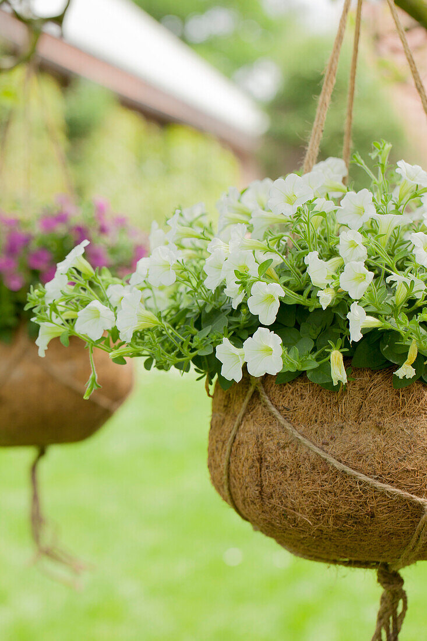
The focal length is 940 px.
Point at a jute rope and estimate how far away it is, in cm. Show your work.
Pixel: (43, 527)
Edge pixels: (38, 448), (64, 581)
Size in pixels = √((64 − 38)² + (581 − 448)²) = 136 px
Physical size ≈ 19.0 cm
Distance = focal length × physical size ÷ size in pixels = 940 × 19.0 ÷ 136 = 131.3 cm
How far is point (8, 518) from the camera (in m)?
1.759
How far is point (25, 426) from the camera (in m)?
1.089
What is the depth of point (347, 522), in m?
0.753
